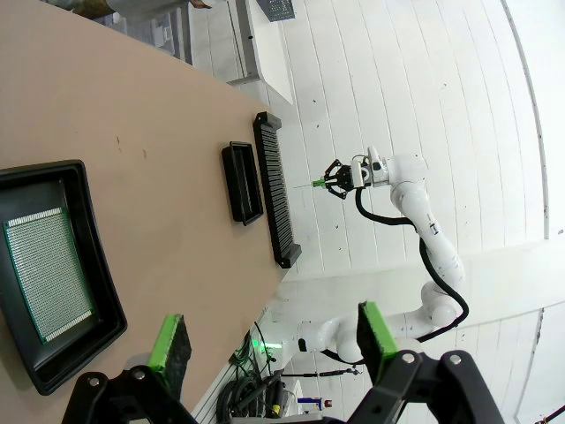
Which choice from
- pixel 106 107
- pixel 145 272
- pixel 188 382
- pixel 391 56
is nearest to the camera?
pixel 106 107

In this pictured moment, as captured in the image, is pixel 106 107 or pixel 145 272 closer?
pixel 106 107

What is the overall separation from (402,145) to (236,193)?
1.566 meters

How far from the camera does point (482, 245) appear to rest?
187.4 cm

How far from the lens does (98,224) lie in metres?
0.325

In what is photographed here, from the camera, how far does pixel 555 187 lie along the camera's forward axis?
5.478ft

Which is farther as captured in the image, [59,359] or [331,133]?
[331,133]

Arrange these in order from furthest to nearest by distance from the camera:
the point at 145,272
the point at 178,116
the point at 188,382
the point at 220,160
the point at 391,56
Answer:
1. the point at 391,56
2. the point at 220,160
3. the point at 178,116
4. the point at 188,382
5. the point at 145,272

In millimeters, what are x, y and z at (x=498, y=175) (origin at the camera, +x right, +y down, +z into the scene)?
(1447, -272, 1779)

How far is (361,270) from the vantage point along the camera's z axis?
2.129 metres

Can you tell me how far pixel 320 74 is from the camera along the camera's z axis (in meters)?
1.957

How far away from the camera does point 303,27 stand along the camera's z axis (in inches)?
74.88

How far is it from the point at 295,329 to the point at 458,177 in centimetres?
149.0

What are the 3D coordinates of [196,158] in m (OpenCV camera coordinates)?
(-0.158, -0.107, 0.572)

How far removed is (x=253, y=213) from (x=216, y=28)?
76.65 inches

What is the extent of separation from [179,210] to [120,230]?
5.73 inches

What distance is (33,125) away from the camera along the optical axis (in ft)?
0.784

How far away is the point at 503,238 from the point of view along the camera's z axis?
1.830 metres

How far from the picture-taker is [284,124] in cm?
209.5

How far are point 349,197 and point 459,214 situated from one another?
2.497 ft

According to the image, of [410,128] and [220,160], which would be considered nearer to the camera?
[220,160]

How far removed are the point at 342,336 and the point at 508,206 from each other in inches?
63.58

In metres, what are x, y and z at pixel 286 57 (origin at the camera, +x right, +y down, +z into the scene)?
(0.034, -1.070, 1.983)
